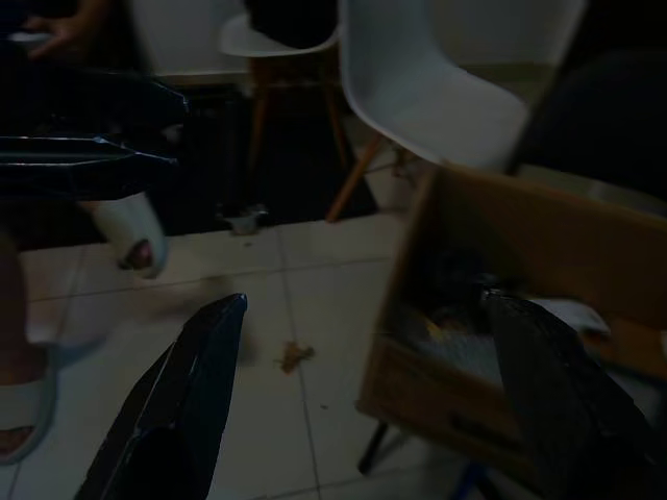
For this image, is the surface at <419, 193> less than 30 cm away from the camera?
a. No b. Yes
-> a
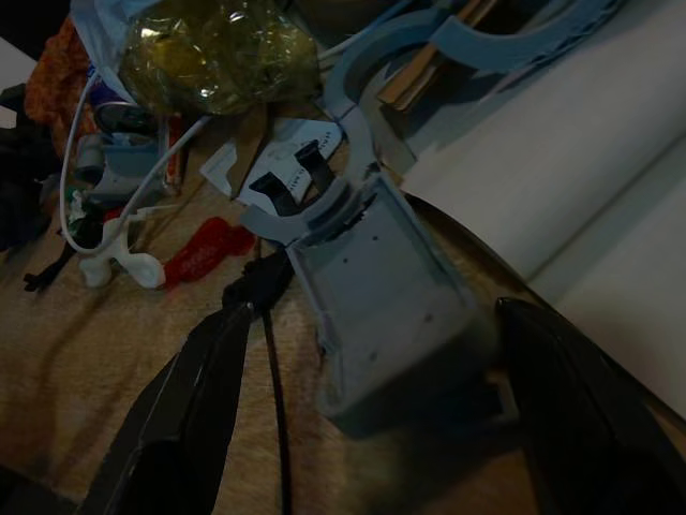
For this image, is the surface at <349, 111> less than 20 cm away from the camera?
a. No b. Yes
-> b
